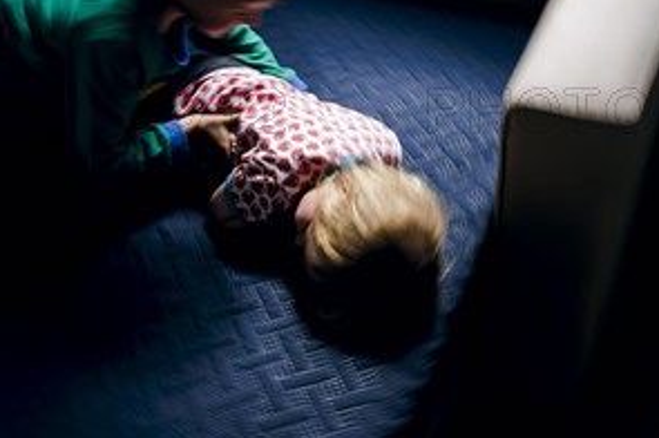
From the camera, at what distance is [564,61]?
1.26 meters

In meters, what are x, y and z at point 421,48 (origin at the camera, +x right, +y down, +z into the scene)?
(0.14, -0.27, 1.64)

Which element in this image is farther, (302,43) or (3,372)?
(302,43)

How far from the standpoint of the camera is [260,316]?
1.28 metres

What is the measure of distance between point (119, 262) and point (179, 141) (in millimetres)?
184

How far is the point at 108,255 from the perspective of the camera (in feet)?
4.49

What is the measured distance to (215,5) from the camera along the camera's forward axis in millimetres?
1190

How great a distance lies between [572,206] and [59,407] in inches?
26.2

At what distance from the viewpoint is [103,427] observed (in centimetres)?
118

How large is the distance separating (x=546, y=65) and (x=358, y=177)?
0.26 meters

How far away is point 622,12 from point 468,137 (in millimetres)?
269

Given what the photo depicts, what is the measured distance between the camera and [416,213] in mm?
1204

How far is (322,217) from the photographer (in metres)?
1.24

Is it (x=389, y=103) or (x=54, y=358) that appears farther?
(x=389, y=103)

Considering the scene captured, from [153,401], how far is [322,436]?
0.20 m

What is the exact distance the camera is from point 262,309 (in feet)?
4.23

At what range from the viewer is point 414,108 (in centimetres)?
154

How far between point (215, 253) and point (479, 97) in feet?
1.54

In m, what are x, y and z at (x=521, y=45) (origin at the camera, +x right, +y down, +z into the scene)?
(0.30, -0.27, 1.64)

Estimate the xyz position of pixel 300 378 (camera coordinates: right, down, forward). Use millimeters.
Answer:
(-35, 187, 1221)

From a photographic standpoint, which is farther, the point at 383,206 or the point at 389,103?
the point at 389,103
